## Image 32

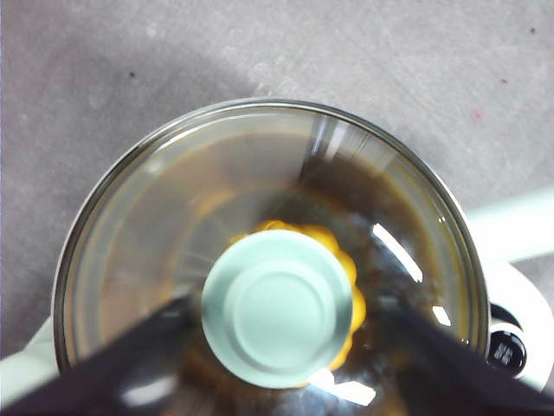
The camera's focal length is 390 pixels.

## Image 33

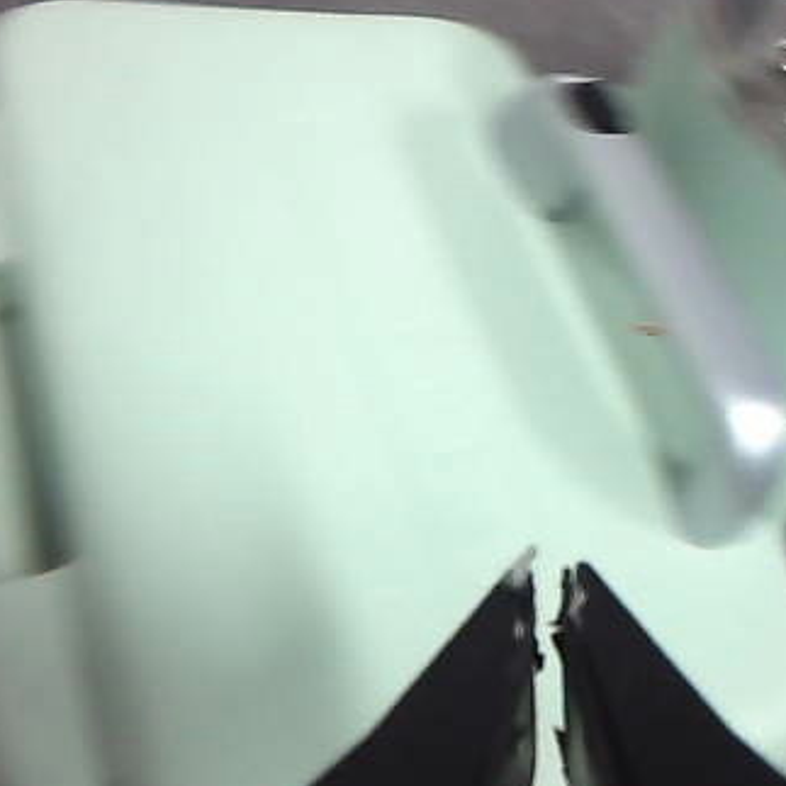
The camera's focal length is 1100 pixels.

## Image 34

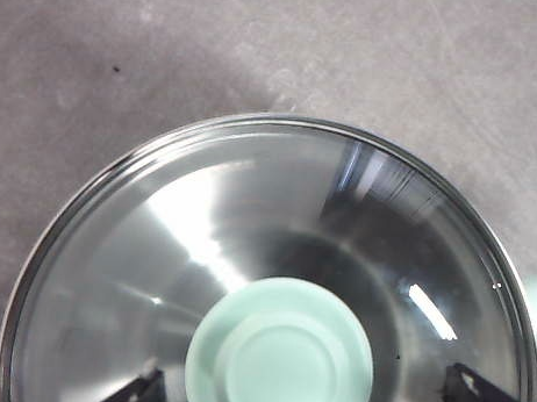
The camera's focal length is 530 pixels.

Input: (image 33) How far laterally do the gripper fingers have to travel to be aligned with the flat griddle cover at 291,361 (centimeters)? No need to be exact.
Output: Approximately 6 cm to the left.
